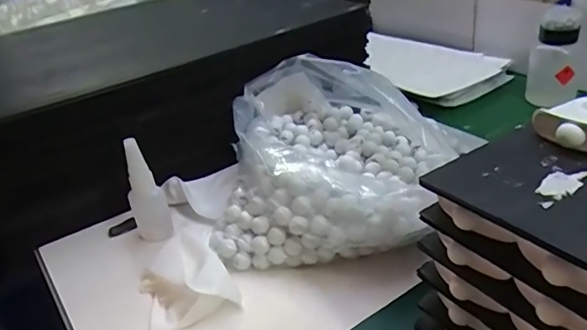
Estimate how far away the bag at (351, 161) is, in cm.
50.4
